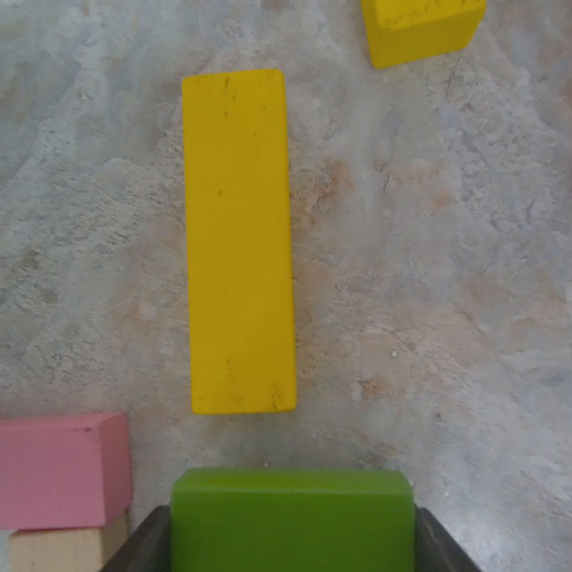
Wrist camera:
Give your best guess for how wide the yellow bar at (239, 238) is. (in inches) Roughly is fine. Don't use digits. one inch
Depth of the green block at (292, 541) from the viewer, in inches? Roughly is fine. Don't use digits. three inches
